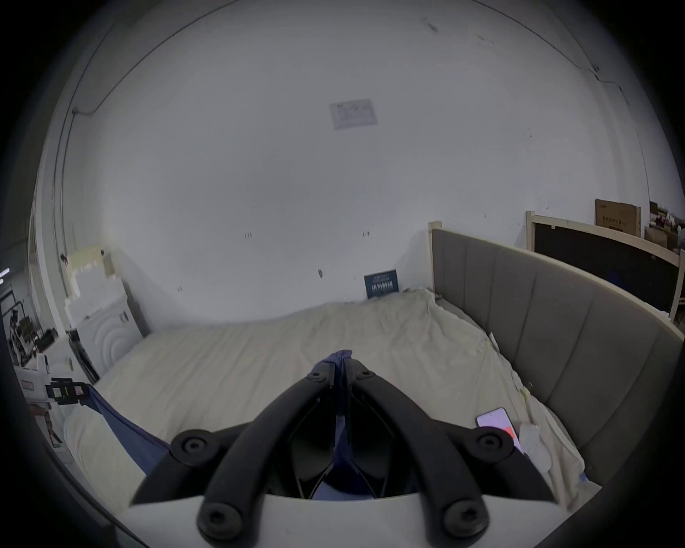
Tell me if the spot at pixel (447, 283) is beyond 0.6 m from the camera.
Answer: Yes.
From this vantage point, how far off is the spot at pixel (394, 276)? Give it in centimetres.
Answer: Estimated at 107.4 cm.
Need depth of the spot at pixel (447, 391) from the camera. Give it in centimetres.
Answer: Roughly 40.6 cm.
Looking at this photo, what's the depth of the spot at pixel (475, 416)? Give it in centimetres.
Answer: It's roughly 31.1 cm from the lens.
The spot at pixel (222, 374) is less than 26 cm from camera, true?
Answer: No.
